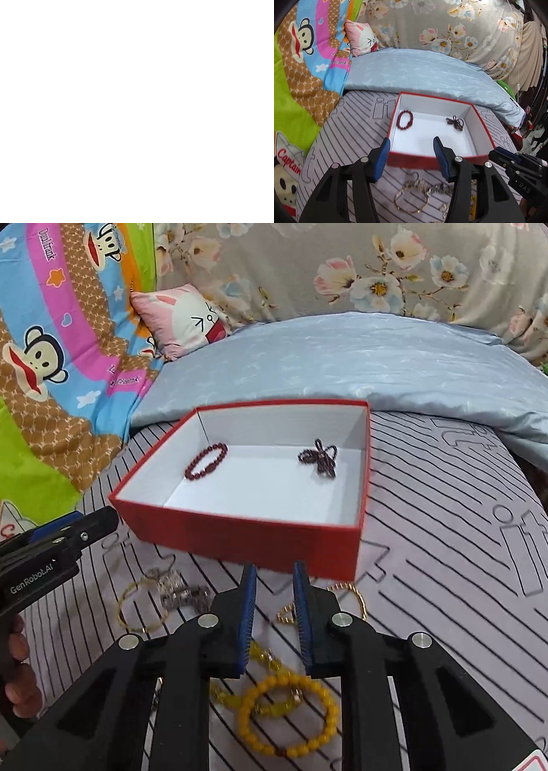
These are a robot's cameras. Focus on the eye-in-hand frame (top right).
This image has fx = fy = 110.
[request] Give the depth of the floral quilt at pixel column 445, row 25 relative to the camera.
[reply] Somewhere near 73.8 cm.
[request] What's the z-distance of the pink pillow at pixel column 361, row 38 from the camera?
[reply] Depth: 62.1 cm.
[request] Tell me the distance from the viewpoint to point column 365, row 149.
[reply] Close to 20.6 cm.
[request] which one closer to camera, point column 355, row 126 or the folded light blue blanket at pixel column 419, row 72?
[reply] It's point column 355, row 126.
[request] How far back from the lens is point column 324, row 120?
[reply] Looks like 27.0 cm.
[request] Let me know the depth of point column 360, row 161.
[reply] About 6.9 cm.
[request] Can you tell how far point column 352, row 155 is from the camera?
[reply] It's 18.6 cm away.
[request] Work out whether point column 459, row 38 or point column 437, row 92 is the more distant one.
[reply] Looks like point column 459, row 38.
